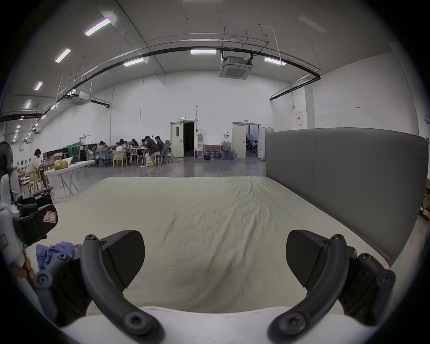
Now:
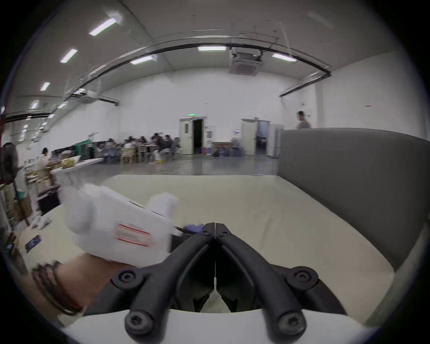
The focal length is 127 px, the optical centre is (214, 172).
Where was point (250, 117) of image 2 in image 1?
[240, 120]
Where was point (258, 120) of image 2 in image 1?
[248, 123]
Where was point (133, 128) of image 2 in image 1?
[124, 131]
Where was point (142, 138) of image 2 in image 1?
[133, 141]
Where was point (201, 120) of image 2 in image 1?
[192, 123]
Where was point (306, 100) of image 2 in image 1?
[296, 103]
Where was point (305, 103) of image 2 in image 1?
[295, 106]
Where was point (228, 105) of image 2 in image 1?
[219, 108]
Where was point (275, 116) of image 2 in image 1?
[265, 119]
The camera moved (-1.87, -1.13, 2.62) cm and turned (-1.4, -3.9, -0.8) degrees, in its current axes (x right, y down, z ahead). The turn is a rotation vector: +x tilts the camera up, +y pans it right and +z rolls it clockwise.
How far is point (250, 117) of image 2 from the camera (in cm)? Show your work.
In image 1: (240, 120)
Lens distortion: too large to triangulate
Depth: about 681.9 cm
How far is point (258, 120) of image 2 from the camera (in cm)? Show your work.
In image 1: (248, 123)
Lens distortion: too large to triangulate
Depth: about 686.2 cm
